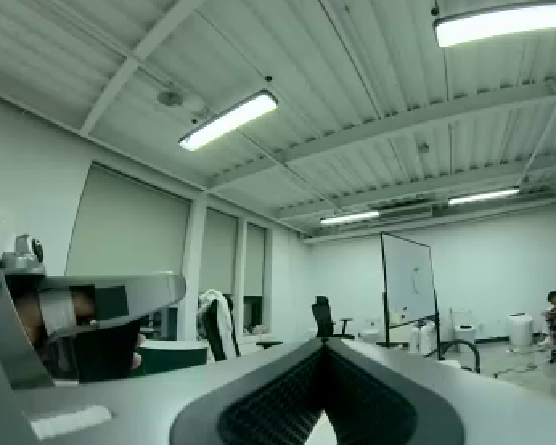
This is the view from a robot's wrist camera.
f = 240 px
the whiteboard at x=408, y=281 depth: 214.4 centimetres
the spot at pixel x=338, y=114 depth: 226.8 centimetres
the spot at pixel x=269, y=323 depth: 447.8 centimetres
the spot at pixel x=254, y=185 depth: 393.6 centimetres
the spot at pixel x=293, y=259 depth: 528.0 centimetres
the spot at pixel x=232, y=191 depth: 412.4 centimetres
